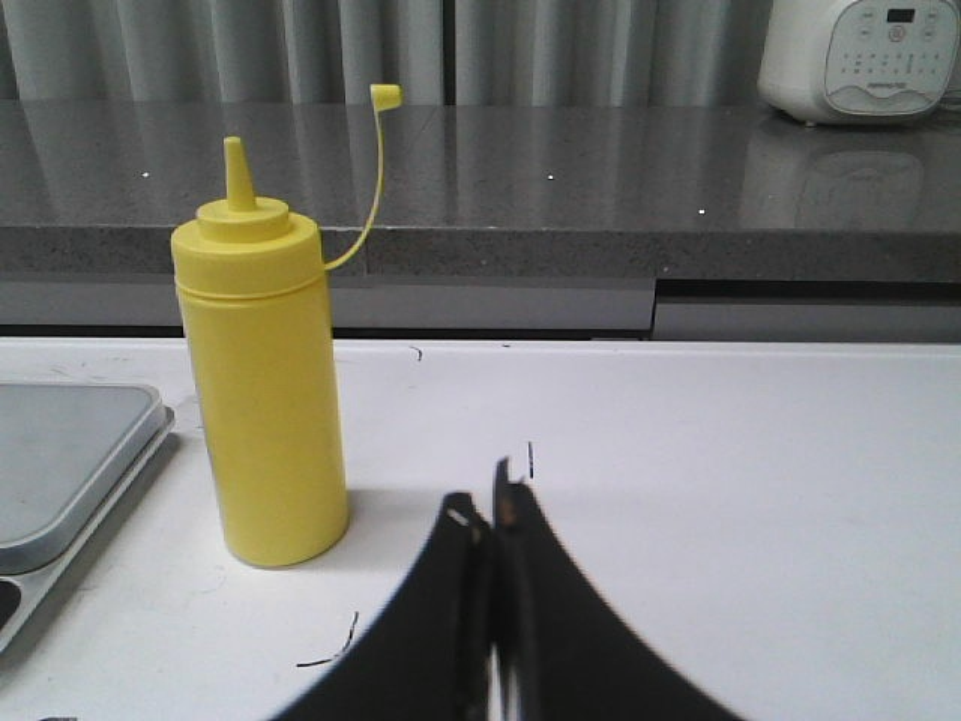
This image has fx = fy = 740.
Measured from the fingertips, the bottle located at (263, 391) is 23 cm away.
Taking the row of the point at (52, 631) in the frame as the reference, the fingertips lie above it.
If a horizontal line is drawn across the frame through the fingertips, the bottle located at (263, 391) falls above it.
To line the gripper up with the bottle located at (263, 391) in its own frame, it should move 10 cm to the left and 6 cm down.
